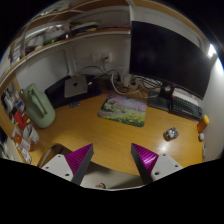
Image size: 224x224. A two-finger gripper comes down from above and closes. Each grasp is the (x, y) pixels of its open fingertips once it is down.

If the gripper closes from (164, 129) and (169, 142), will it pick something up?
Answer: Yes

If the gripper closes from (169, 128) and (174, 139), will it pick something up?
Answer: Yes

